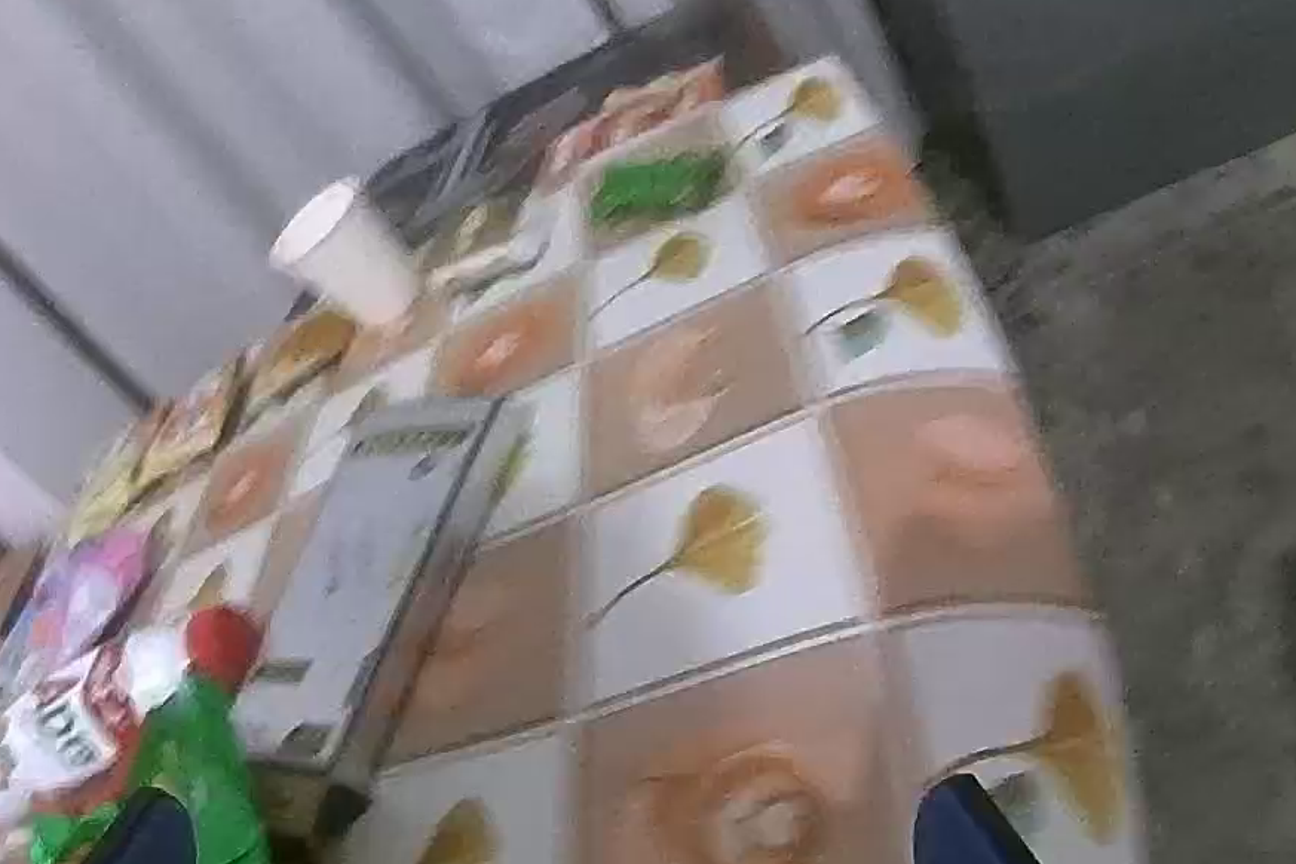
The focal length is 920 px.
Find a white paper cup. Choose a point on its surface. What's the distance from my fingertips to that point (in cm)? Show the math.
Where the fingertips would meet: pixel (556, 797), depth ≈ 12.9 cm
White paper cup: pixel (336, 245), depth ≈ 54.0 cm
Forward = object depth - fingertip depth = 54.0 - 12.9 = 41.1 cm
Right of the fingertips ≈ -13.4 cm
Down from the fingertips ≈ -22.3 cm
Distance = sqrt(forward^2 + right^2 + down^2) = sqrt(41.1^2 + (-13.4)^2 + (-22.3)^2) = 48.6 cm
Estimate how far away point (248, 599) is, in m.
0.468
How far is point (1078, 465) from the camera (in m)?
0.784
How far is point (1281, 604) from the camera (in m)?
0.577
